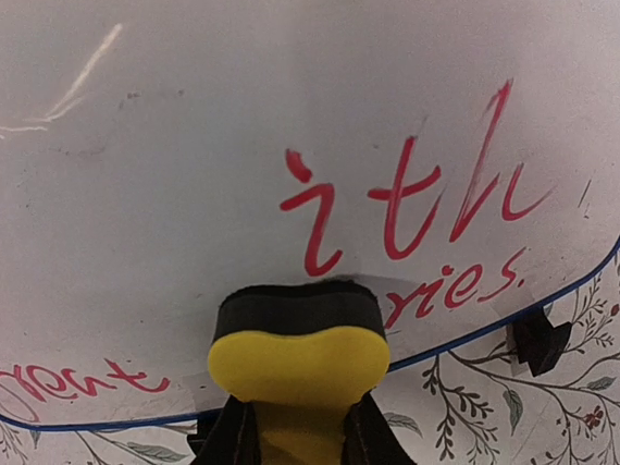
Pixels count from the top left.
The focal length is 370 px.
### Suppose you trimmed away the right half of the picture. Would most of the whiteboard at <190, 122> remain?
yes

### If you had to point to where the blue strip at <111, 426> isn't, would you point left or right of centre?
right

